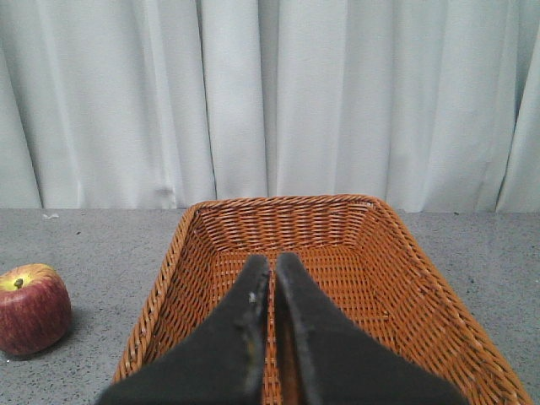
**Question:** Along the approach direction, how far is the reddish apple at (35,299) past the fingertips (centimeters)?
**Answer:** Around 20 centimeters

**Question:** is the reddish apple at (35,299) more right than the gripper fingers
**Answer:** No

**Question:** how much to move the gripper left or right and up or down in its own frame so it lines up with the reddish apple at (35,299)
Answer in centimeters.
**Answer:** Left 19 centimeters; down 14 centimeters

